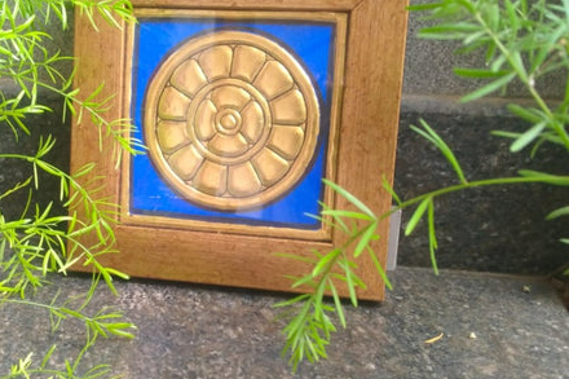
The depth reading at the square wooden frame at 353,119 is 0.46 m.
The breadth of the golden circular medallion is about 0.10 m.
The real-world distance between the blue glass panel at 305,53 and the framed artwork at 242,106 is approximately 0.04 m.
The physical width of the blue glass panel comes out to 0.11 m.
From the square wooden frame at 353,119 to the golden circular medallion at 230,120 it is 0.07 m.
